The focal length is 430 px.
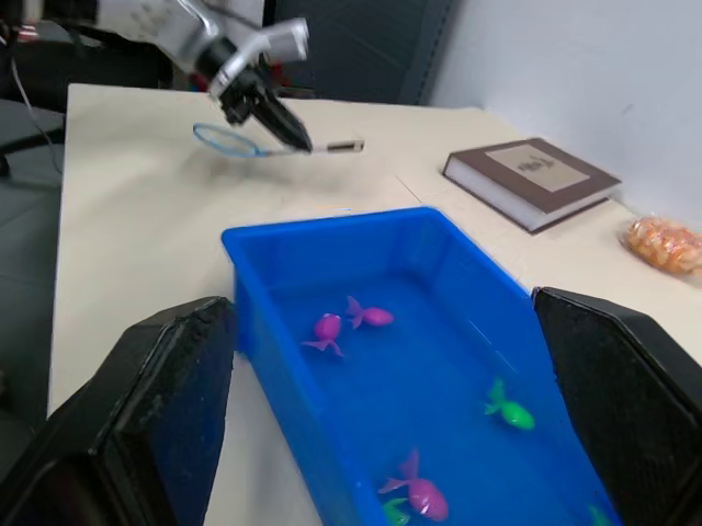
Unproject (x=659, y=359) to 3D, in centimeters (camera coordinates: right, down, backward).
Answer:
(4.6, 1.5, -6.3)

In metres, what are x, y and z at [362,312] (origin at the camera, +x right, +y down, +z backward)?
(0.009, 0.041, -0.335)

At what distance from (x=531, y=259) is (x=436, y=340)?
0.760 ft

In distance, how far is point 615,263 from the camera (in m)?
0.539

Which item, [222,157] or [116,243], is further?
[222,157]

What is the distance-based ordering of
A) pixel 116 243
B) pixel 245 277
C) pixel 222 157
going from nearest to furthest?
pixel 245 277 < pixel 116 243 < pixel 222 157

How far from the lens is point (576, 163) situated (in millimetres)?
702

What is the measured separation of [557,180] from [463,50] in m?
0.421

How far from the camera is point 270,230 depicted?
290mm

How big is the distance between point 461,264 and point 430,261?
33 millimetres

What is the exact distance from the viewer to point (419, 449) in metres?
0.257

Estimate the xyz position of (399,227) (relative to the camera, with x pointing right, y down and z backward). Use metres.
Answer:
(0.039, -0.026, -0.347)

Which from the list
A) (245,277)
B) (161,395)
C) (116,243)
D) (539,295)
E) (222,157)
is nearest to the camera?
(161,395)

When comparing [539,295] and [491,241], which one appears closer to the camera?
[539,295]

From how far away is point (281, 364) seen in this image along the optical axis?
22.4 centimetres

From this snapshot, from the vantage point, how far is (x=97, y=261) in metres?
0.343

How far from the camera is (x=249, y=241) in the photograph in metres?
0.284

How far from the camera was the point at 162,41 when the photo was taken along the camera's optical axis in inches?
14.86

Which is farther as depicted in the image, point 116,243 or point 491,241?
point 491,241

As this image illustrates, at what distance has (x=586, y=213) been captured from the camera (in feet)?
2.085

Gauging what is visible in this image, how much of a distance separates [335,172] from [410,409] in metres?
0.342

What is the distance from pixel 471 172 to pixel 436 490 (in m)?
0.459

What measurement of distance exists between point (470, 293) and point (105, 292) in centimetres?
27.7
